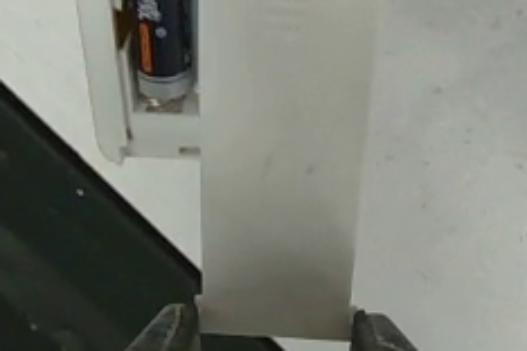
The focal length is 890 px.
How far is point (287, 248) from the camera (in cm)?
13.9
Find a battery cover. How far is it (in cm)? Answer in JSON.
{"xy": [287, 46], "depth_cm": 12.4}
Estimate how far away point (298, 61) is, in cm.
12.5
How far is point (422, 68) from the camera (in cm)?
27.5
